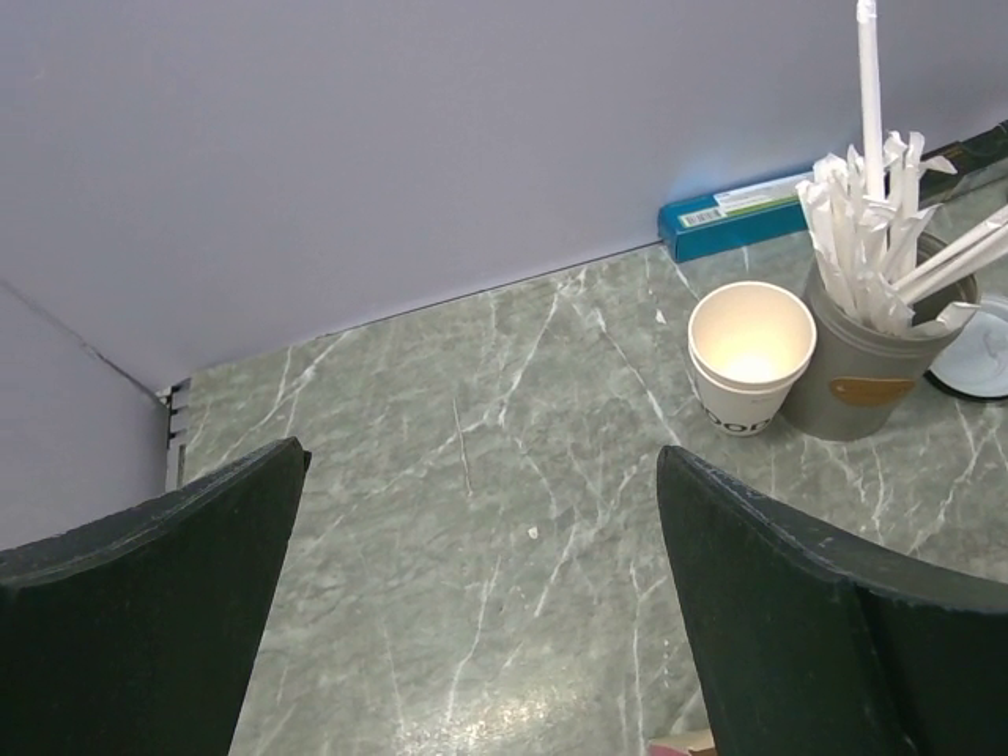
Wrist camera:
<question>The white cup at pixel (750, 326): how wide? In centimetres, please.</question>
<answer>Looks like 8.7 centimetres.</answer>
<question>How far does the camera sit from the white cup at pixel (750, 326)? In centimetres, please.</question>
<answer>That's 46.2 centimetres.</answer>
